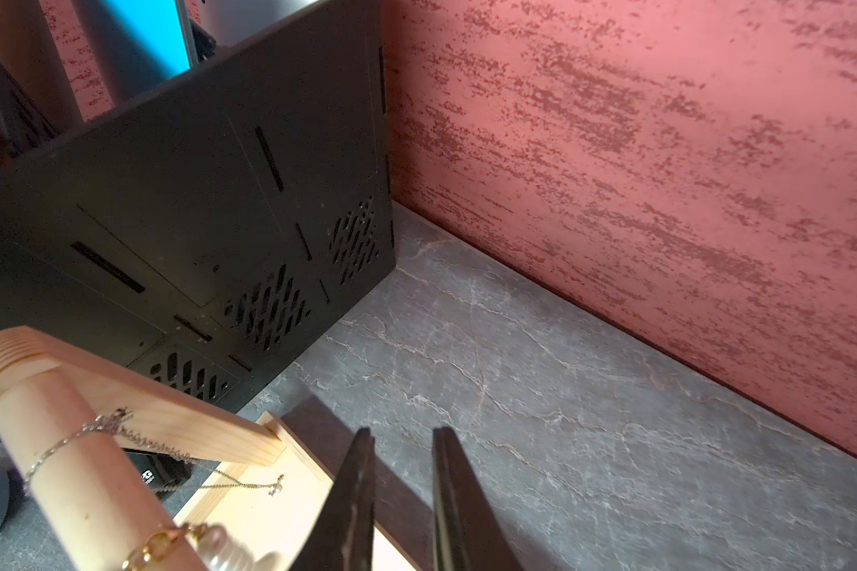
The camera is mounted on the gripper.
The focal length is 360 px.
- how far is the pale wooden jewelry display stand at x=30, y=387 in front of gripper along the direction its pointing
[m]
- 0.010 m
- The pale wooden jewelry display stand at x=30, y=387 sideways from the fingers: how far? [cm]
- left: 10.6 cm
